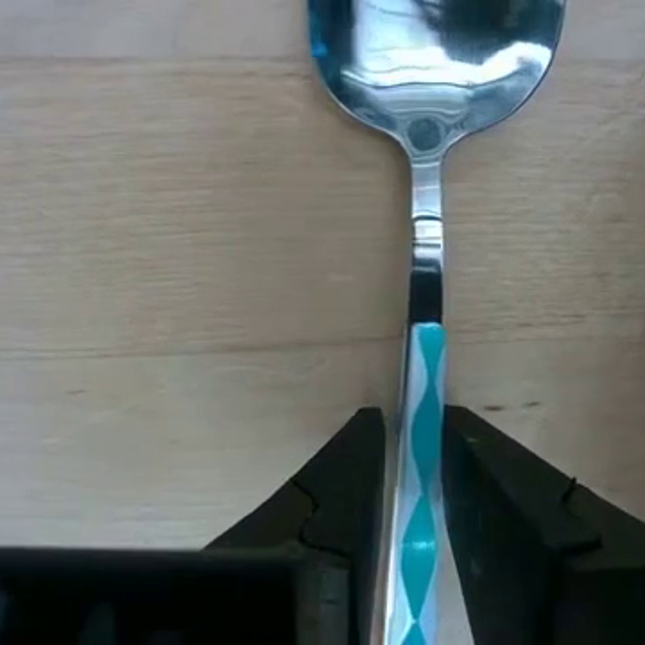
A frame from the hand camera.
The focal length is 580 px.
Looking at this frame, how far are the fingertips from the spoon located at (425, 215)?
Approximately 4.1 cm.
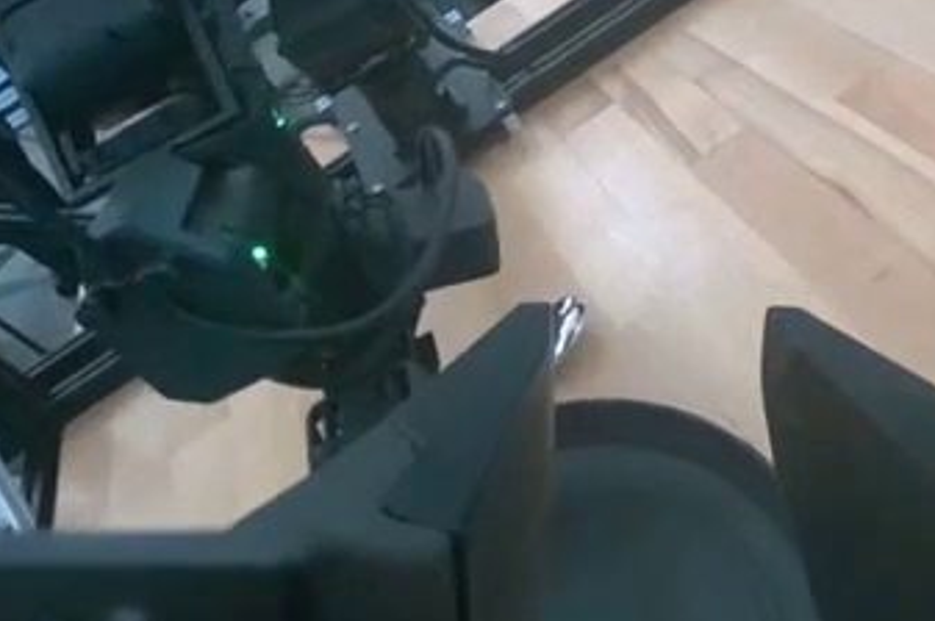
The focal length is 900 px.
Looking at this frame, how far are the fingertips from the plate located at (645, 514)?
Approximately 30.3 cm.
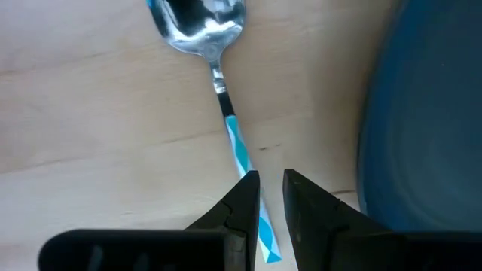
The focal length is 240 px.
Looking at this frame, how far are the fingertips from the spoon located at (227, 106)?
Approximately 4.0 cm.
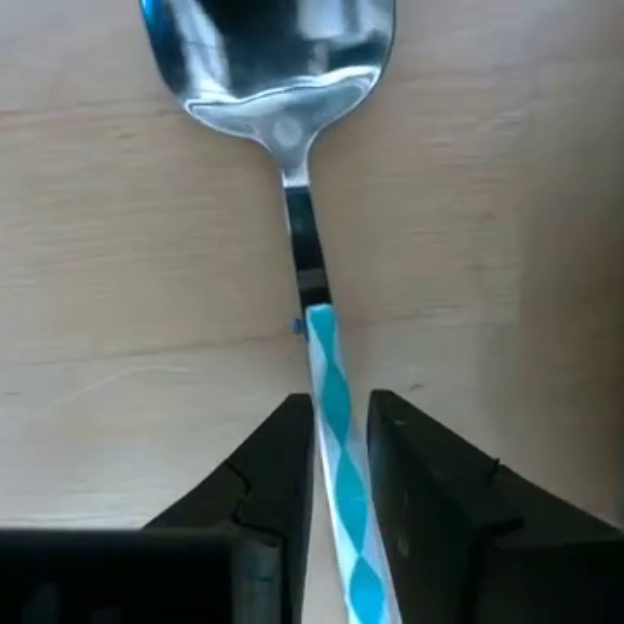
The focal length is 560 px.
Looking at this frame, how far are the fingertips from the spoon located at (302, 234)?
Approximately 3.5 cm.
